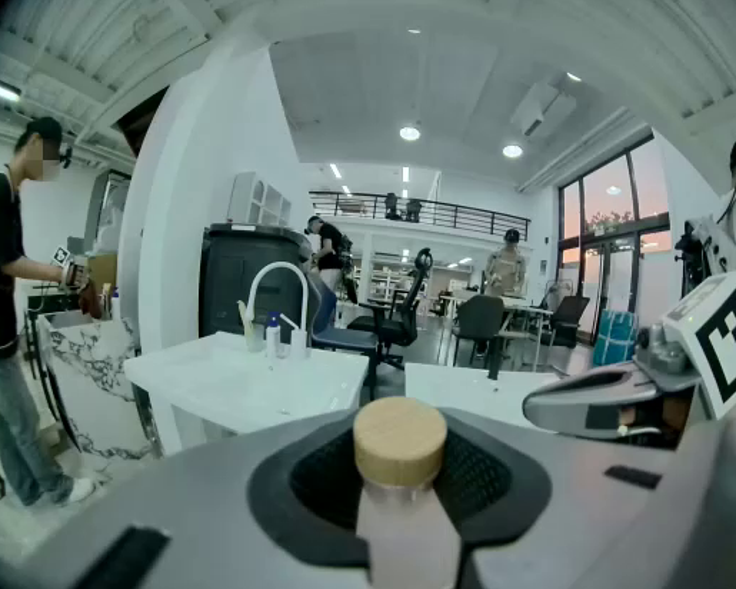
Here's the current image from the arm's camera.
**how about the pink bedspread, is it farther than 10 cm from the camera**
I don't see a pink bedspread.

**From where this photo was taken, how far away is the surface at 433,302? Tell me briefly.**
Somewhere near 564 cm.

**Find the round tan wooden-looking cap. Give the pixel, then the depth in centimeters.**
400,443, 7 cm

